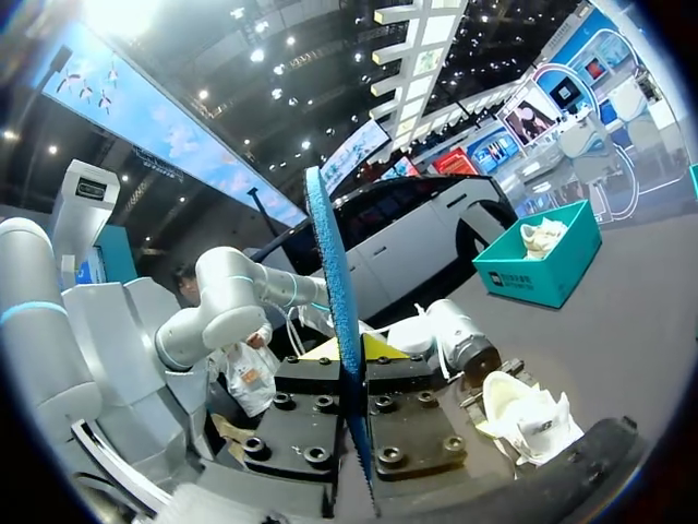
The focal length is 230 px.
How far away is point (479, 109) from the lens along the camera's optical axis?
6.47 metres

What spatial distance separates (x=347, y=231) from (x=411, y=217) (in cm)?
79.9

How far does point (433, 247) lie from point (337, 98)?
522.3 centimetres

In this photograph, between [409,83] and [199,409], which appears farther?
[409,83]

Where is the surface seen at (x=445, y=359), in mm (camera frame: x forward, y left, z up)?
(423, -194, -228)

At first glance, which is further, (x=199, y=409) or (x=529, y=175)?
(x=529, y=175)

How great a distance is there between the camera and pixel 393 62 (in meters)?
4.99

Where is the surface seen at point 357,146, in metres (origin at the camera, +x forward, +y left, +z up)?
(5.636, -0.091, 2.740)

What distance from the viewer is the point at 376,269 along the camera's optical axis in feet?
8.75

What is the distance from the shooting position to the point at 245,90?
3898mm

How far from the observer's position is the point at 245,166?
534.1 cm

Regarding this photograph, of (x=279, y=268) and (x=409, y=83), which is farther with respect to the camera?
(x=409, y=83)

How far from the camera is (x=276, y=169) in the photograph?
614.6 centimetres

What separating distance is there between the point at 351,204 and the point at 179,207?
4.96 m

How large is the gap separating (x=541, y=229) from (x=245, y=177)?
637.4 cm

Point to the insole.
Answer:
[333, 274]

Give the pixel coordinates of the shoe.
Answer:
(529, 415)

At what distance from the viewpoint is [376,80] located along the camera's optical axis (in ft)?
17.66

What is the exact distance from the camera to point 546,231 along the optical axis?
1.772 ft
